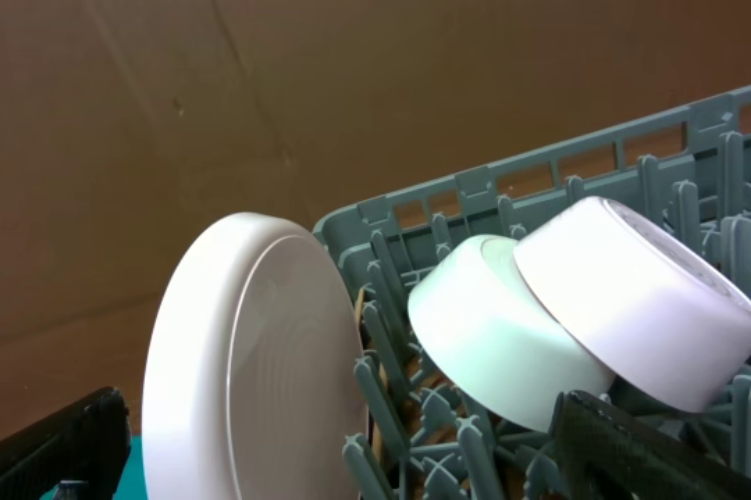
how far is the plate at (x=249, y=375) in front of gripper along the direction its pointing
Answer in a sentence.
The gripper's remaining advance to be level with the plate at (x=249, y=375) is 58 mm.
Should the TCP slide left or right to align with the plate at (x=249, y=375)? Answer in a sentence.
In this image, the plate at (x=249, y=375) sits on the gripper's left.
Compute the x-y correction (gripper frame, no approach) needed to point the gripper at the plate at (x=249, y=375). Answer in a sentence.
To line the gripper up with the plate at (x=249, y=375) in its own frame, it should move 34 mm to the left and 40 mm down.
